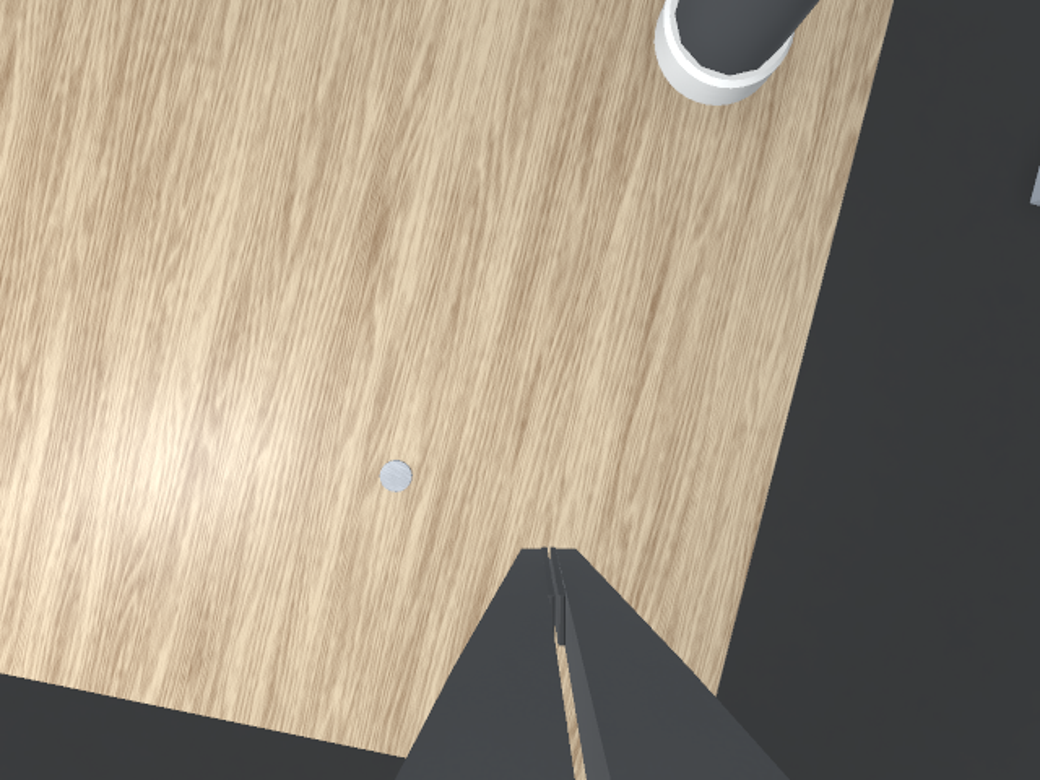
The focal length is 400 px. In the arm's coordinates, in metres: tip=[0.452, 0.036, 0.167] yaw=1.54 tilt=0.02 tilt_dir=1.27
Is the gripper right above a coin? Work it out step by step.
Coin: pixel (395, 475)
Spot straight below the gripper: (528, 466)
Error right in the image ~ -0.096 m
Error up in the image ~ -0.006 m
Image right, in the arm's axes = (cos(yaw), sin(yaw)) = (cos(1.54), sin(1.54)) = (0.031, 1.000)
Image up, in the arm's axes = (-sin(yaw), cos(yaw)) = (-1.000, 0.031)
Move = error right * image right + error up * image up = -0.096 * (0.031, 1.000) + (-0.006) * (-1.000, 0.031) = (0.003, -0.096) m
Goal = tip + move = (0.452, 0.036) + (0.003, -0.096) = (0.455, -0.060) m
Distance to move = sqrt(0.003**2 + (-0.096)**2) = 0.096 m
Lined up (within 0.02 m)? 0.096 >= 0.02, so no
